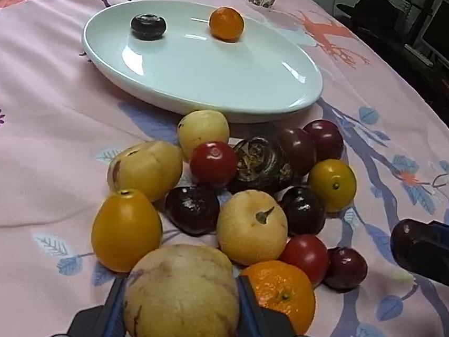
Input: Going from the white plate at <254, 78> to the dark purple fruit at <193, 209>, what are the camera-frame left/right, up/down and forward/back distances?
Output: Left by 74 millimeters; down by 139 millimeters; back by 144 millimeters.
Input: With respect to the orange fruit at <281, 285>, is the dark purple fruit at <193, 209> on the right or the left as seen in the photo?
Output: Left.
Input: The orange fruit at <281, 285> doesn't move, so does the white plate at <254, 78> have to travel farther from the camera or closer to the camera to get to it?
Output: Closer.
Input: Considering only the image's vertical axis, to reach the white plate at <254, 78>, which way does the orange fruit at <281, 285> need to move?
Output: Up.
